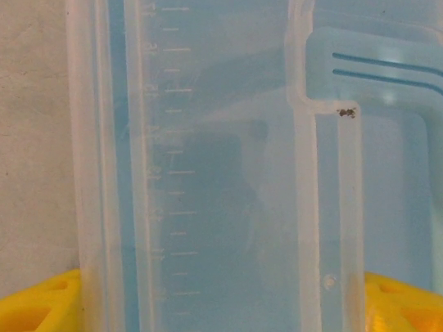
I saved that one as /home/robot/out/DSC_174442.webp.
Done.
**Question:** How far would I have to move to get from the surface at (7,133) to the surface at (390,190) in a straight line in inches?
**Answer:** 12.3

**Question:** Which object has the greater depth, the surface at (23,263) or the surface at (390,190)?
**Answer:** surface at (390,190)

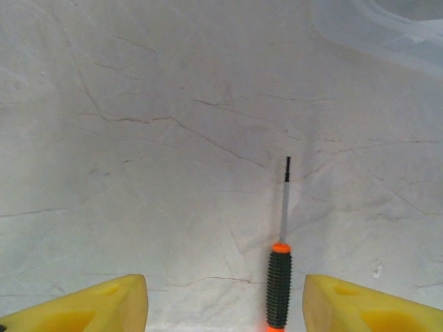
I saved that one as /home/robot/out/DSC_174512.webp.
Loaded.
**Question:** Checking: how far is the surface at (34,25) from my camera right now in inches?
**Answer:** 6.3

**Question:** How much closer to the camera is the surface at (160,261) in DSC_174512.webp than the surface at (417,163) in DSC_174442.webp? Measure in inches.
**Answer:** 5.5

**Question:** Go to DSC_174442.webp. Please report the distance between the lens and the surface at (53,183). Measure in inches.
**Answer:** 7.3

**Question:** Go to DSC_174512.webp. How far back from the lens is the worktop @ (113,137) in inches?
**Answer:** 6.6

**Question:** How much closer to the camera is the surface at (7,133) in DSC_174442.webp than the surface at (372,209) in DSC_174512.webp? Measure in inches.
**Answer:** 1.1

